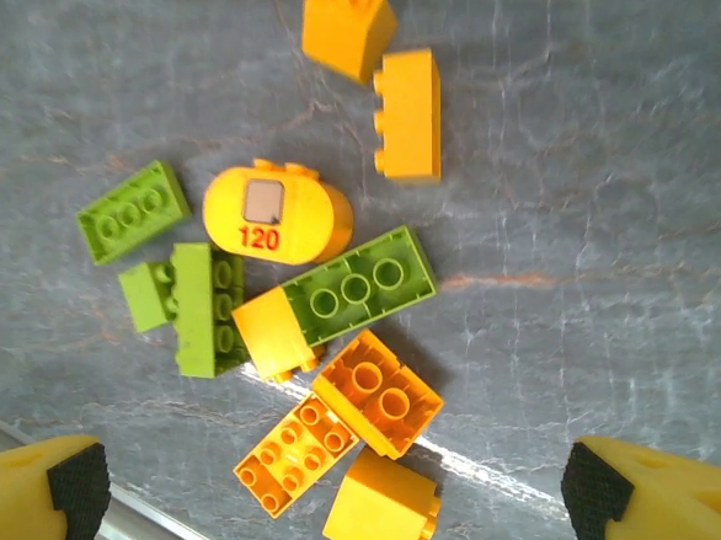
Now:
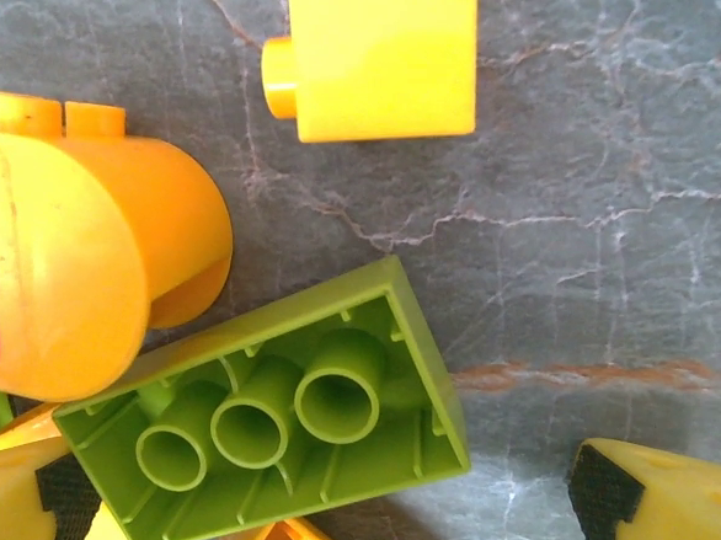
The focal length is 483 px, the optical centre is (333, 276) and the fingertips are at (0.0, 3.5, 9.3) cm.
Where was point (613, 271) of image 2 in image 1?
[503, 235]
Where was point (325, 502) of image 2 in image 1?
[384, 313]
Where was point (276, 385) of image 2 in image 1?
[366, 271]
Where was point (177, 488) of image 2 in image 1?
[325, 316]
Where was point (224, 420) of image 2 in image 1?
[346, 284]
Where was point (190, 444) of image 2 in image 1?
[332, 296]
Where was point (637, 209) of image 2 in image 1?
[510, 210]
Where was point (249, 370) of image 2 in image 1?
[356, 267]
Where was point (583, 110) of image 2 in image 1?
[487, 175]
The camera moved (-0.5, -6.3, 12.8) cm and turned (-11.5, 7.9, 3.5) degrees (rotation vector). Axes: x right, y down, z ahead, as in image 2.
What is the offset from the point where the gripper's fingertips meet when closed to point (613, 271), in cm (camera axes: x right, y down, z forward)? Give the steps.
In image 1: (503, 235)
Lens distortion: small
With the camera's turn undone = (503, 235) rotated by (11.5, -7.9, -3.5) degrees = (430, 129)
Parallax in x = 430 - 613 = -183 px
Pixels from centre = 430 - 333 = 97 px
Depth = (focal length × move right - pixels from centre × move ahead) / parallax = (483 × (-0.5) - 97 × 12.8) / (-183) = (-241.5 - 1241.6) / (-183) = -1483.1 / (-183) = 8.1 cm
Right of the camera = (x - centre x) × depth / focal length = (613 - 333) × 8.1 / 483 = 4.7 cm
Down from the camera = (y - centre y) × depth / focal length = (271 - 276) × 8.1 / 483 = -0.1 cm
From the fingertips = (right, down, depth) - fingertips = (4.7, -0.1, 8.1) - (0.0, 3.5, 9.3) = (4.7, -3.6, -1.2) cm
Between the fingers? no
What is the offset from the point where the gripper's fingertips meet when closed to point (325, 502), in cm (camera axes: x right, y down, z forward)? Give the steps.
In image 1: (384, 313)
Lens distortion: small
With the camera's turn undone = (384, 313) rotated by (11.5, -7.9, -3.5) degrees = (316, 214)
Parallax in y = 214 - 502 = -288 px
Pixels from centre = 214 - 276 = -62 px
Depth = (focal length × move down - pixels from centre × move ahead) / parallax = (483 × (-6.3) - (-62) × 12.8) / (-288) = (-3042.9 - (-793.6)) / (-288) = -2249.3 / (-288) = 7.8 cm
Right of the camera = (x - centre x) × depth / focal length = (325 - 333) × 7.8 / 483 = -0.1 cm
Down from the camera = (y - centre y) × depth / focal length = (502 - 276) × 7.8 / 483 = 3.6 cm
From the fingertips = (right, down, depth) - fingertips = (-0.1, 3.6, 7.8) - (0.0, 3.5, 9.3) = (-0.1, 0.1, -1.5) cm
Between the fingers? yes
